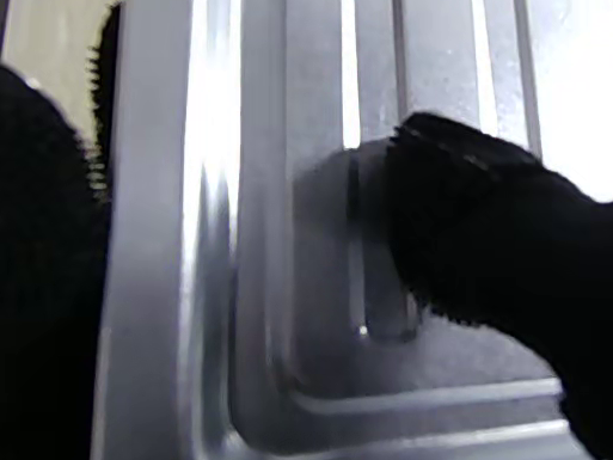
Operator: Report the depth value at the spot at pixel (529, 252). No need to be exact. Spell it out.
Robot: Three inches
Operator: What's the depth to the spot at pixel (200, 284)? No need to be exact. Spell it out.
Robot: Four inches
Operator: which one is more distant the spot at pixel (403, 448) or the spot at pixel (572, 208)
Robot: The spot at pixel (403, 448)
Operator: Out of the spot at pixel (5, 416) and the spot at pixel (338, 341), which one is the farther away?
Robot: The spot at pixel (338, 341)
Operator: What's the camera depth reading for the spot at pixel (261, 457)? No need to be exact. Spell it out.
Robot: Four inches
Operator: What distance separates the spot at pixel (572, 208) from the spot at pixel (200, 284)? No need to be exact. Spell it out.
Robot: Two inches
